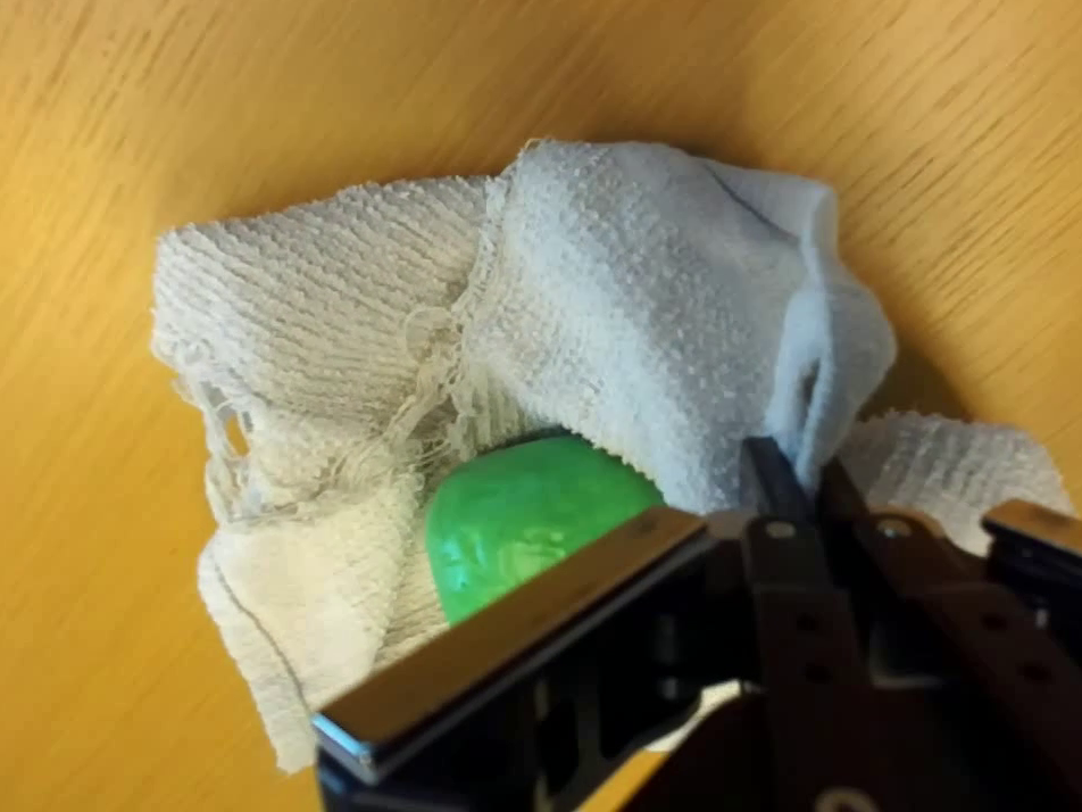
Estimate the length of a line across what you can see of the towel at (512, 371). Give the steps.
Real size ~ 20.8 cm
Edges: (212, 510), (835, 224)
Size in the image = sqrt((835 - 212)**2 + (510 - 224)**2) = 686 px
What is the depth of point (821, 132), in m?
0.236
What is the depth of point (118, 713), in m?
0.362
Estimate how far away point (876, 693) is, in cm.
8.6
